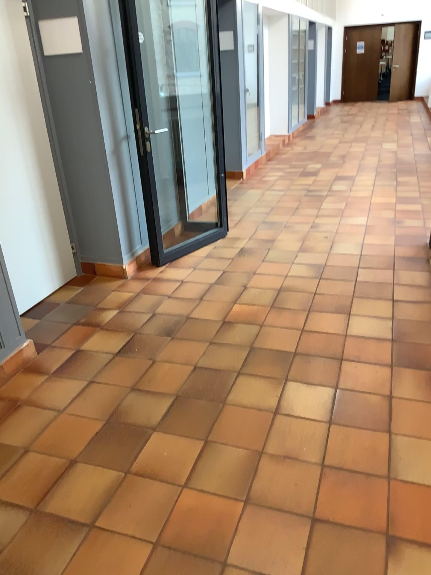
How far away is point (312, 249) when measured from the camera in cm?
409

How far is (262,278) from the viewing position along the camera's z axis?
11.9 feet

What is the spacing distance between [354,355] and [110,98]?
2403 millimetres

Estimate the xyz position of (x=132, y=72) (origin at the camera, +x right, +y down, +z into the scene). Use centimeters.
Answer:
(-61, -155, 354)

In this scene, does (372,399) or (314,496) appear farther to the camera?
(372,399)

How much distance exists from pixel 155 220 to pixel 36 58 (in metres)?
1.38

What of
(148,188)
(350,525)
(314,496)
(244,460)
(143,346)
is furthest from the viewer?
(148,188)

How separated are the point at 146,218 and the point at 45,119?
991 mm

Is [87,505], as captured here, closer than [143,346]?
Yes

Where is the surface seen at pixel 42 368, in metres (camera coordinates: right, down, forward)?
(-0.96, 0.49, 2.66)

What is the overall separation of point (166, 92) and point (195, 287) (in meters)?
1.77

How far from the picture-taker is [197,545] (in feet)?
5.32

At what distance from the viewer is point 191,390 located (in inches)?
94.6

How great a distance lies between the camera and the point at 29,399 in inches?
95.0

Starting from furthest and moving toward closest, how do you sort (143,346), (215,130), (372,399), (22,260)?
1. (215,130)
2. (22,260)
3. (143,346)
4. (372,399)

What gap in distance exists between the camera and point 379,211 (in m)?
4.90

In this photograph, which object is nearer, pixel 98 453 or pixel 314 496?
pixel 314 496

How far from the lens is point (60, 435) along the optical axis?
2156 mm

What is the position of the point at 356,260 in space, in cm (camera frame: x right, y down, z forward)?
(113, -16, 380)

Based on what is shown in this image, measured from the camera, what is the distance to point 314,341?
9.09ft

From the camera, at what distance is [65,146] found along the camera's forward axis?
3.40 metres

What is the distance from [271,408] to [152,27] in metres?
3.14

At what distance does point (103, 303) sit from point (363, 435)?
6.61ft
